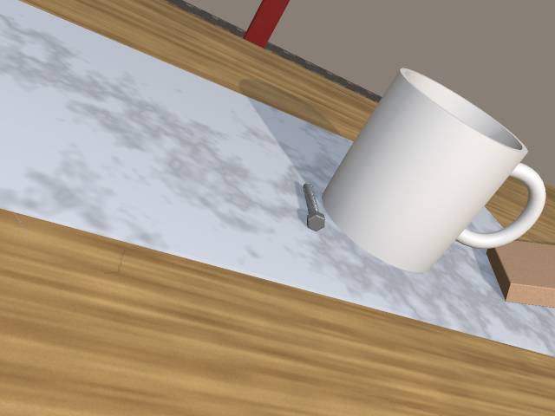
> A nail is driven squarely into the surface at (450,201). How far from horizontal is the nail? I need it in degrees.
1
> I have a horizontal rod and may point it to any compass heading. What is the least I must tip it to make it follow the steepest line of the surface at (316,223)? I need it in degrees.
90
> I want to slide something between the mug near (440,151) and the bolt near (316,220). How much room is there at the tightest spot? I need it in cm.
1
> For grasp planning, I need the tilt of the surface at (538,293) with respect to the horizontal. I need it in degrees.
90
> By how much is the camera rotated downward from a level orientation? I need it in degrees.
24
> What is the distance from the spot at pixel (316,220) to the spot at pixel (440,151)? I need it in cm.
7
